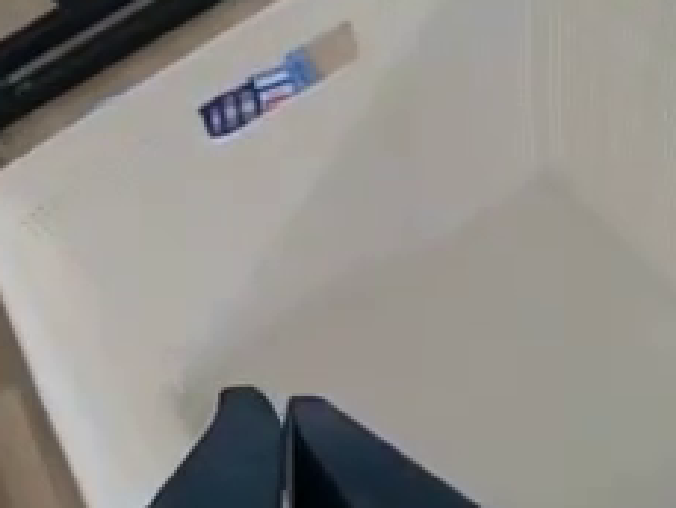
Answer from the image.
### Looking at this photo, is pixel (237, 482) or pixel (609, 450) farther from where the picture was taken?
Pixel (609, 450).

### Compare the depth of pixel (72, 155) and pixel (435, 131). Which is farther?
Pixel (435, 131).

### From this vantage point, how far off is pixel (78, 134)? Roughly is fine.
42 cm.

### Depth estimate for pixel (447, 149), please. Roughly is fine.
54 cm.

